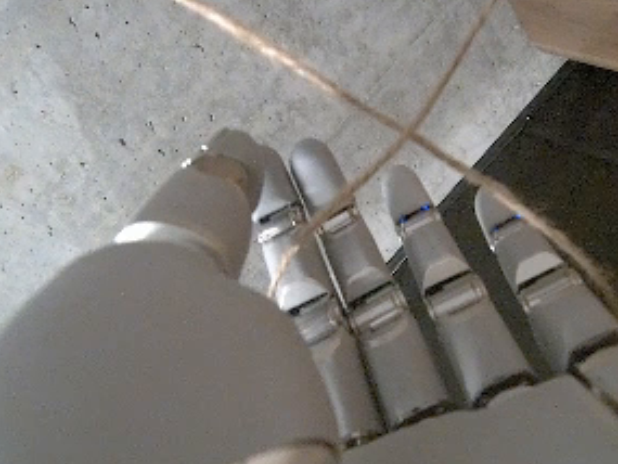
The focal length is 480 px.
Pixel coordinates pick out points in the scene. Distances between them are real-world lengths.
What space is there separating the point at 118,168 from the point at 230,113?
0.194 meters

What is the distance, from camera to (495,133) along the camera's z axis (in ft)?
2.895

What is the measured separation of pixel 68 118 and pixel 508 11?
704 millimetres

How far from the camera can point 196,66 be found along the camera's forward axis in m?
0.783

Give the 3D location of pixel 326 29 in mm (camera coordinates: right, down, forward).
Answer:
(33, -280, 786)

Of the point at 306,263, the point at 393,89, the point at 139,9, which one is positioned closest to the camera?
the point at 306,263

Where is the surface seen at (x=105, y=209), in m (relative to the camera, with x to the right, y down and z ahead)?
(-0.324, -0.027, 0.844)

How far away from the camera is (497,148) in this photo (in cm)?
80.7

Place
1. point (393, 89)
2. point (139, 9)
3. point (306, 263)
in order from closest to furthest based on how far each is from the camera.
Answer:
point (306, 263)
point (139, 9)
point (393, 89)

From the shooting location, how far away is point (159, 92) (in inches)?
31.11

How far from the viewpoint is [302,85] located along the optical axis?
812 mm

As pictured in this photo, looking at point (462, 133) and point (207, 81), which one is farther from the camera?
point (462, 133)

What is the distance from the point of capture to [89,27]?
29.54 inches

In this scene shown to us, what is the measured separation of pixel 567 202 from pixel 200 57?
0.557 meters

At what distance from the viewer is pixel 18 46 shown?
74.9cm

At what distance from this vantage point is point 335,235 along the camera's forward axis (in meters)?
0.127

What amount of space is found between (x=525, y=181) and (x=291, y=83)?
15.32 inches

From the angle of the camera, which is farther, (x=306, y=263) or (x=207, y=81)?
(x=207, y=81)

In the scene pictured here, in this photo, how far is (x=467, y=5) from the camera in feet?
2.618

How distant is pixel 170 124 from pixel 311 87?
22.6cm

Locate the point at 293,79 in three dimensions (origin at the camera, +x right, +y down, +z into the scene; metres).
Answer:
(-0.017, -0.216, 0.807)

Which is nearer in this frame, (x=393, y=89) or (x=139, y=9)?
(x=139, y=9)

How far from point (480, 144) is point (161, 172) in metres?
0.558
